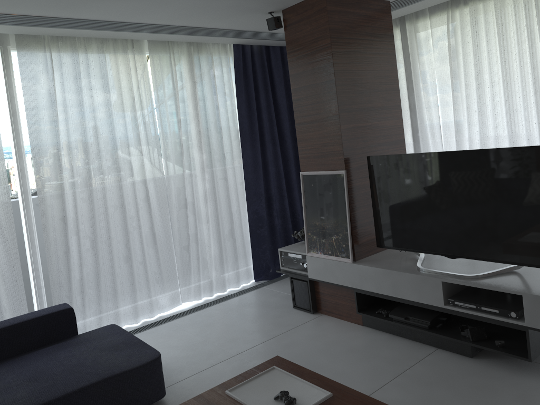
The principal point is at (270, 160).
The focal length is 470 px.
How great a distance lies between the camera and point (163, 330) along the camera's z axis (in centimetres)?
397

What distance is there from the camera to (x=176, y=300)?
14.6ft

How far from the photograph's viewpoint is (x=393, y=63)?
3952 millimetres

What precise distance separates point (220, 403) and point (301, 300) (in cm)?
197

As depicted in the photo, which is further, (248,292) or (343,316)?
(248,292)

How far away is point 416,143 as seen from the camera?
4.74 metres

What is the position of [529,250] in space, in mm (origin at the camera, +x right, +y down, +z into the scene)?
(1502, 516, 2694)

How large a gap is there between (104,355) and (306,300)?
1732mm

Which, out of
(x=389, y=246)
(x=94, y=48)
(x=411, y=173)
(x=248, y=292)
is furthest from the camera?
(x=248, y=292)

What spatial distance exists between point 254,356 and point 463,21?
3.37 m

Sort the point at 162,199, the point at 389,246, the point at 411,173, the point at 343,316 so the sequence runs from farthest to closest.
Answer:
1. the point at 162,199
2. the point at 343,316
3. the point at 389,246
4. the point at 411,173

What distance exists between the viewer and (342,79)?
3.54 meters

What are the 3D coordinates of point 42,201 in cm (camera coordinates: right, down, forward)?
(-182, 33, 374)

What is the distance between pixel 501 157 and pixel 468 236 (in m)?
0.56

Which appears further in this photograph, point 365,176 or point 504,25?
point 504,25

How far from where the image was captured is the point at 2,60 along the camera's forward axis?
372 centimetres

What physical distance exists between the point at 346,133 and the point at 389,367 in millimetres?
1635

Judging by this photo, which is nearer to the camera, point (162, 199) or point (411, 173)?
point (411, 173)

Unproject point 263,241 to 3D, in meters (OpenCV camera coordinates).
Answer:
(-0.07, 0.88, 5.08)

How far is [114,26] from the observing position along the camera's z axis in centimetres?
372

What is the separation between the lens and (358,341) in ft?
10.9

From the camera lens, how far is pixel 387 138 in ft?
12.7

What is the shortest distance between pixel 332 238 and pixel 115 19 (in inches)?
93.5
